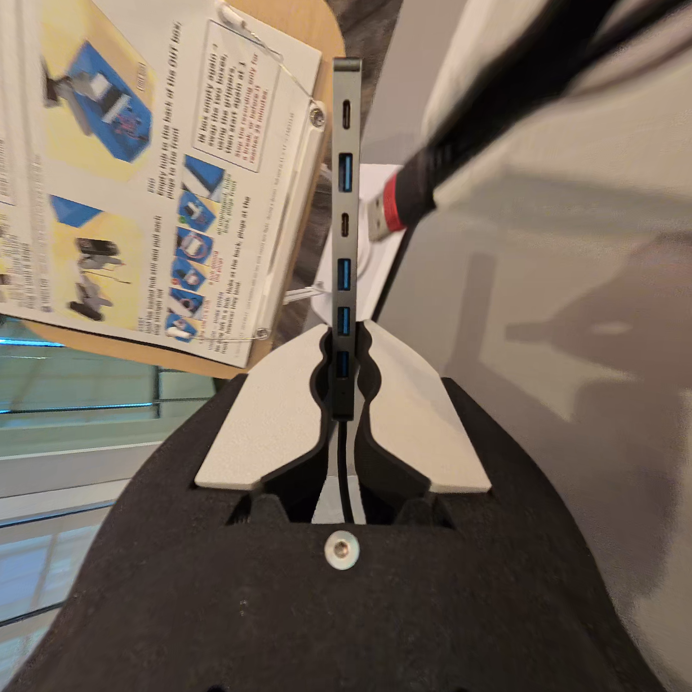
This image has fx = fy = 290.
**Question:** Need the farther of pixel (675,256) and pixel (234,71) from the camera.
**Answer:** Pixel (234,71)

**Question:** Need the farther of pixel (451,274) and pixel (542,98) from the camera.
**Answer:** Pixel (451,274)

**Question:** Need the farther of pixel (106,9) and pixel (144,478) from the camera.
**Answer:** Pixel (106,9)

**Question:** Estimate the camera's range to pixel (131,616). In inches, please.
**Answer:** 1.6 inches

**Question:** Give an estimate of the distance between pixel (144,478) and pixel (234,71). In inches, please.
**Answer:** 11.2 inches

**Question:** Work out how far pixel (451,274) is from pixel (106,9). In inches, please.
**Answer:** 12.5 inches

